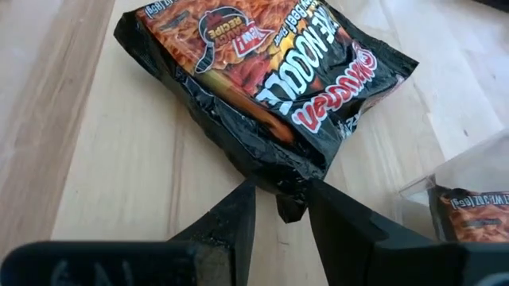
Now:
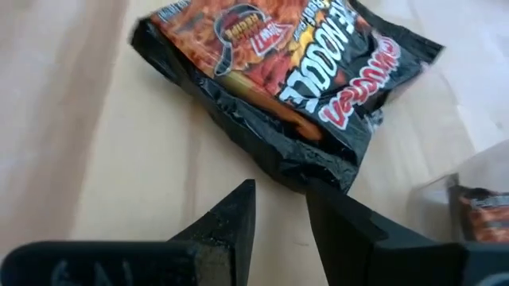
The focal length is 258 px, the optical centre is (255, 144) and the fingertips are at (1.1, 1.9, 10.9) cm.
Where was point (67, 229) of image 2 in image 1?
[48, 232]
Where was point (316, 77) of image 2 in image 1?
[293, 81]
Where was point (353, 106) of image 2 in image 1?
[327, 111]
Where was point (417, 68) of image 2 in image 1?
[392, 81]
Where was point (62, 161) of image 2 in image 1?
[45, 161]
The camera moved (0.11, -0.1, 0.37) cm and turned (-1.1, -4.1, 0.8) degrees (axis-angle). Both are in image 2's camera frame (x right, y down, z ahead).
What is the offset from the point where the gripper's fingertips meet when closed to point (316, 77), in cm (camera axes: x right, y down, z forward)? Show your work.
Same point in image 1: (293, 81)
Lens distortion: small
Corrected for the turn = (293, 81) rotated by (1.1, 4.1, -0.8) degrees = (311, 74)
Shift in x = 311 - 316 = -5 px, too small to triangulate
Depth ≈ 11.6 cm
Right of the camera = (x - centre x) × depth / focal length = (316 - 255) × 11.6 / 258 = 2.7 cm
Down from the camera = (y - centre y) × depth / focal length = (77 - 144) × 11.6 / 258 = -3.0 cm
Offset = (right, down, depth) - fingertips = (2.7, -3.0, 11.6) - (1.1, 1.9, 10.9) = (1.6, -4.9, 0.7) cm
If I closed now, would that point be between the fingertips? no
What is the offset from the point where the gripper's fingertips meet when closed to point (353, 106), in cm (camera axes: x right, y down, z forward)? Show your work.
Same point in image 1: (327, 111)
Lens distortion: small
Corrected for the turn = (327, 111) rotated by (1.1, 4.1, -0.8) degrees = (347, 104)
Shift in x = 347 - 353 = -6 px, too small to triangulate
Depth ≈ 11.8 cm
Right of the camera = (x - centre x) × depth / focal length = (353 - 255) × 11.8 / 258 = 4.5 cm
Down from the camera = (y - centre y) × depth / focal length = (106 - 144) × 11.8 / 258 = -1.7 cm
Offset = (right, down, depth) - fingertips = (4.5, -1.7, 11.8) - (1.1, 1.9, 10.9) = (3.4, -3.6, 0.9) cm
If I closed now, would that point be between the fingertips? no
